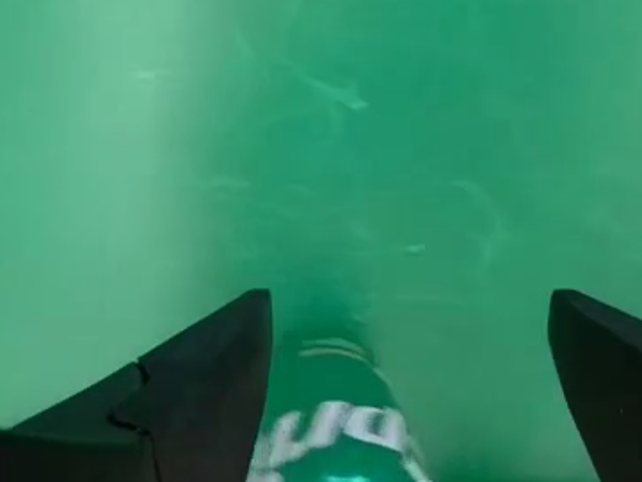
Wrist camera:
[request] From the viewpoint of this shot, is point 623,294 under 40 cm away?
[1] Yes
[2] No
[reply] 1
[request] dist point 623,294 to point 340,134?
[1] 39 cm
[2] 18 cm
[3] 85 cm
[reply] 2
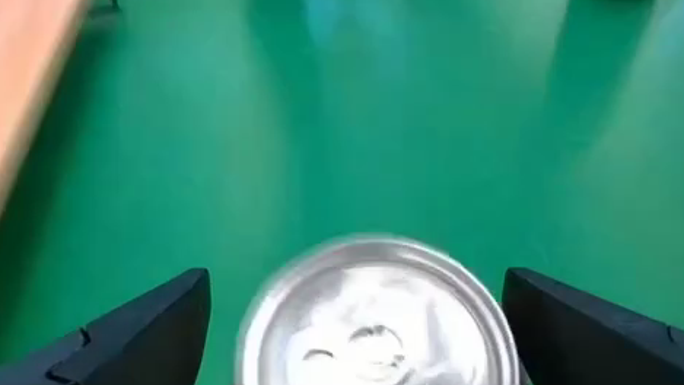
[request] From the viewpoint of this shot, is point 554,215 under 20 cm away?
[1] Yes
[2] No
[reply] 2
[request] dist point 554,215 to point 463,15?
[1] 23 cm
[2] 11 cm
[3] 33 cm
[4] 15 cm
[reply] 1
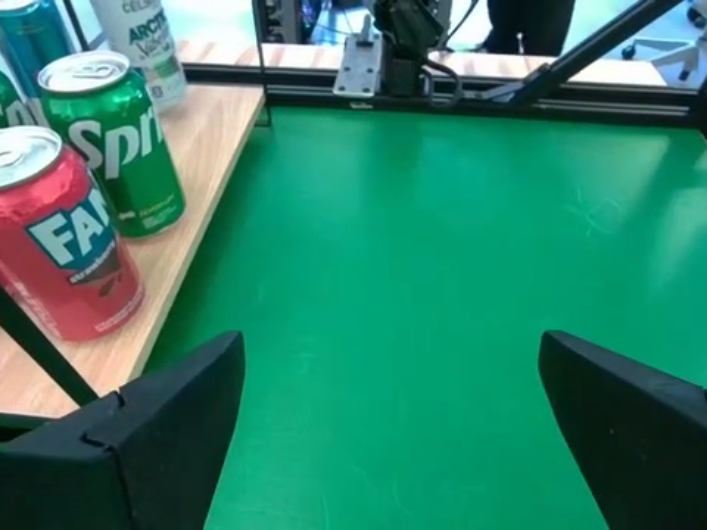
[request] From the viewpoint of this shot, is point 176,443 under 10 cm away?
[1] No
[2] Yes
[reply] 2
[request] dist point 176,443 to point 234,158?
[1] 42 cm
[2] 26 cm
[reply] 1
